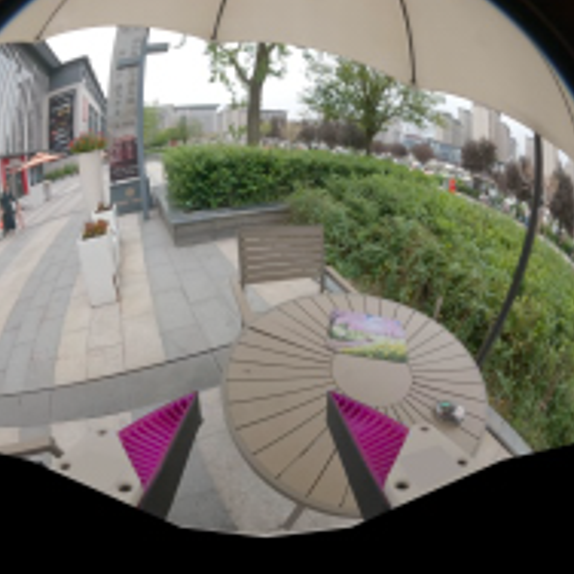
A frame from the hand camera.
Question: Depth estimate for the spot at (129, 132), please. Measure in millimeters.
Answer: around 3773 mm

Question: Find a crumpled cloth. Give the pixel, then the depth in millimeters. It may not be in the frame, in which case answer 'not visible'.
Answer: not visible

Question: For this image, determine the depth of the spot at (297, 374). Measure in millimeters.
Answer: around 705 mm

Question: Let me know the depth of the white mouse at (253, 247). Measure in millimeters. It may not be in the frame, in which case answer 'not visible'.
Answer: not visible

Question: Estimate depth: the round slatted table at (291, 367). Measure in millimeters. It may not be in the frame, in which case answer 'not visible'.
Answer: around 723 mm

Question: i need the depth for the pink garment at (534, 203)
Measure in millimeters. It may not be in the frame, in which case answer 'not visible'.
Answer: not visible

